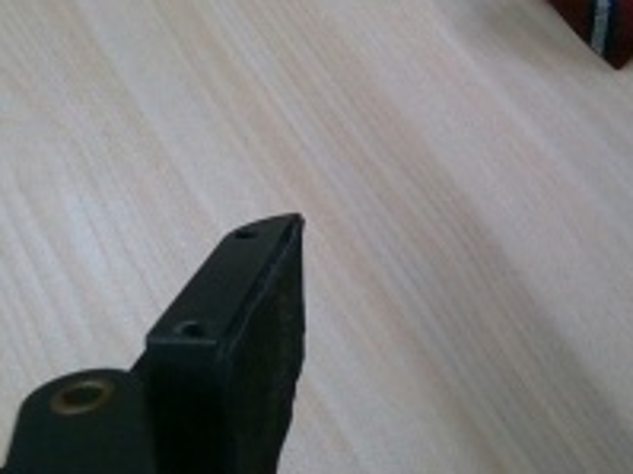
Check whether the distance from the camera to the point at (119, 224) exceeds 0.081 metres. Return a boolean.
True
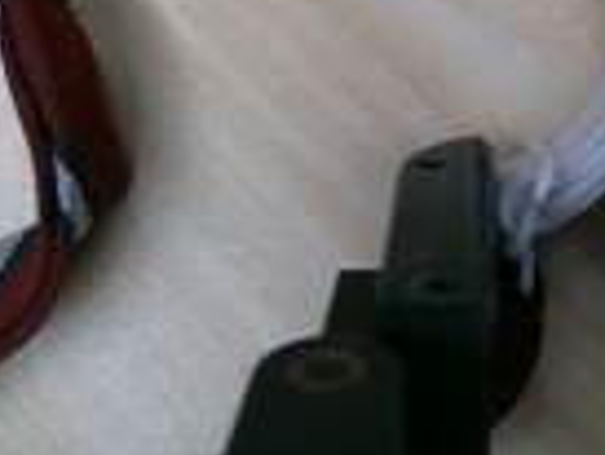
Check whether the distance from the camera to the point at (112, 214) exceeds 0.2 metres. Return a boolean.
False
